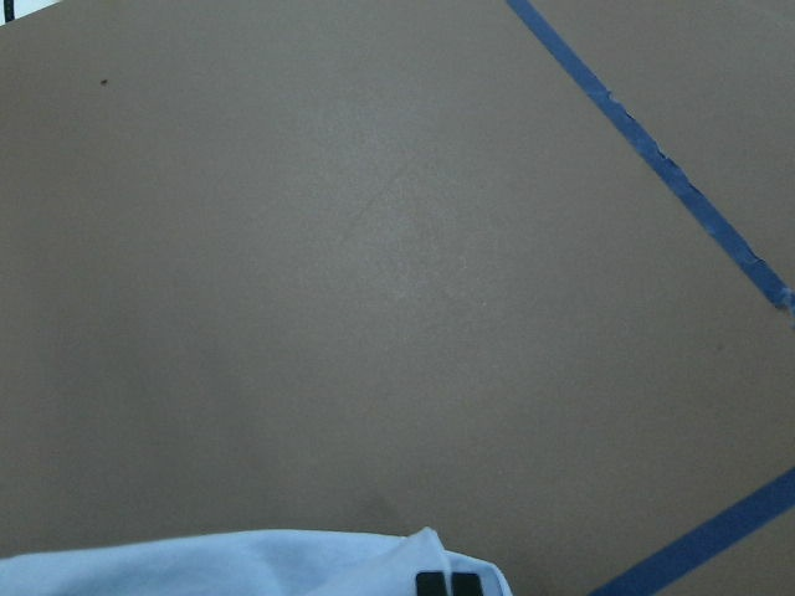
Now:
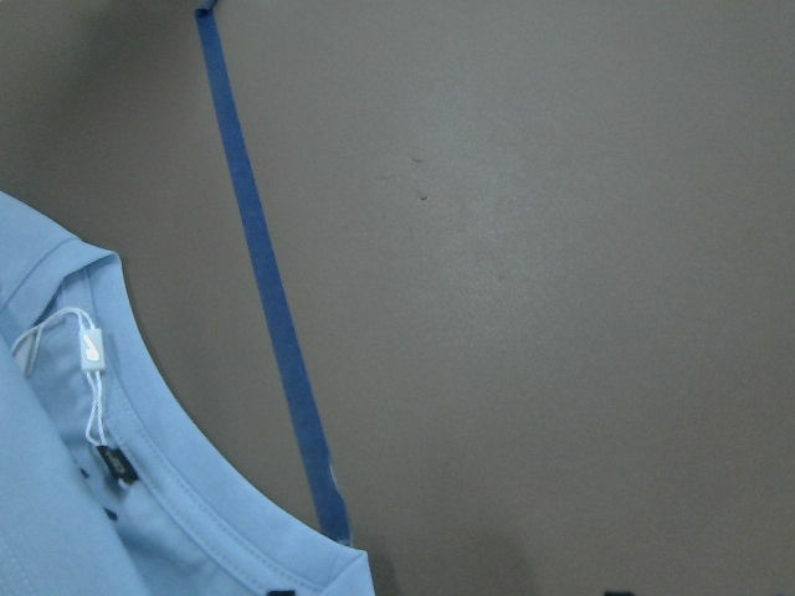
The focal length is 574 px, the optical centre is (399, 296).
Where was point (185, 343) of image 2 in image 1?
out of view
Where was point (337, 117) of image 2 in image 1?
out of view
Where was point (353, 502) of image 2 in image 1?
out of view
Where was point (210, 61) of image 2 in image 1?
out of view
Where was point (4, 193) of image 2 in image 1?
out of view
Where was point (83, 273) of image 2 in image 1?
out of view
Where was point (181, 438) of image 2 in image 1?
out of view
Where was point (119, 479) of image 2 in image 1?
out of view
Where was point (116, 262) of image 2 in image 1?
out of view
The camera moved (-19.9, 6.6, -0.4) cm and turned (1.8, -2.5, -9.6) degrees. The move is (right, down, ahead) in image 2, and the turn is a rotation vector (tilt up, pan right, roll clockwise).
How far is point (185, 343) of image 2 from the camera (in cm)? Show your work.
Match in image 1: out of view, so can't triangulate
Estimated depth ≈ 22.6 cm
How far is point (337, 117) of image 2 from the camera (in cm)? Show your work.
Match in image 1: out of view, so can't triangulate
Estimated depth ≈ 27.6 cm
